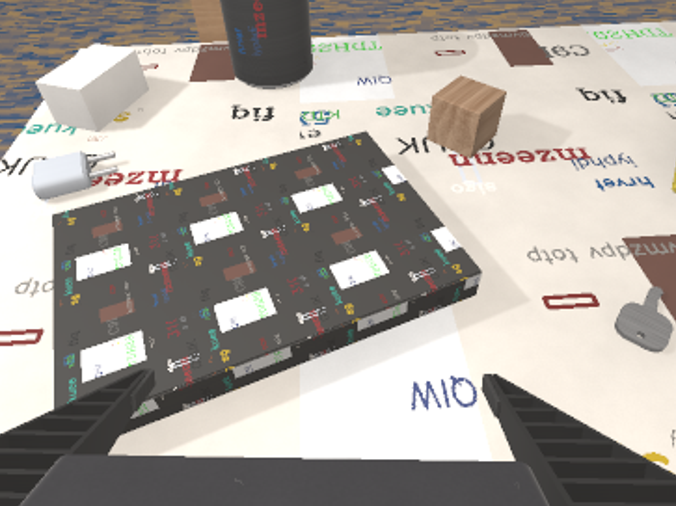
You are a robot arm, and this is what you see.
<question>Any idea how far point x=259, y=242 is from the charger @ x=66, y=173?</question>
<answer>6.2 inches.</answer>
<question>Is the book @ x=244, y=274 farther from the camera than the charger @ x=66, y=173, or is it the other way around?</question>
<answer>The charger.</answer>
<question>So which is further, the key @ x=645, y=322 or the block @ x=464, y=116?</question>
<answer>The block.</answer>
